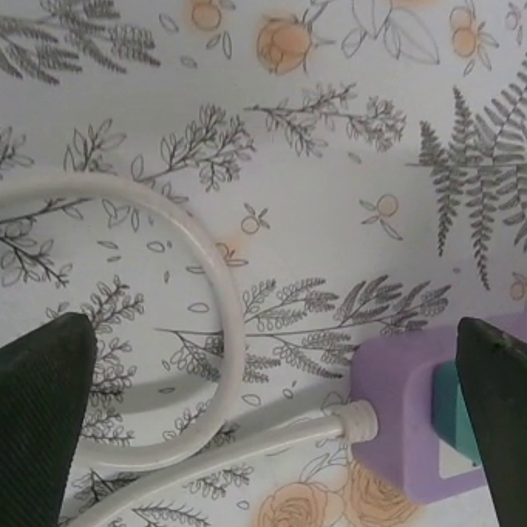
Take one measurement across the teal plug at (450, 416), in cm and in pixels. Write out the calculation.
Actual size ≈ 2.6 cm
Opposite edges: (437, 368), (460, 453)
Size in pixels = √((460 − 437)² + (453 − 368)²) = 88 px
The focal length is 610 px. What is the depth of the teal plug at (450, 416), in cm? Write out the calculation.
Distance = focal length × actual size / size in pixels = 610 × 2.6 / 88 = 18.0 cm
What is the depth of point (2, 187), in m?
0.162
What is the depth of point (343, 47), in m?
0.200
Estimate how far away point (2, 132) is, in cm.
16.1
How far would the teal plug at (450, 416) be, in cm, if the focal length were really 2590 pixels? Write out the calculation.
Distance = focal length × actual size / size in pixels = 2590 × 2.6 / 88 = 76.5 cm
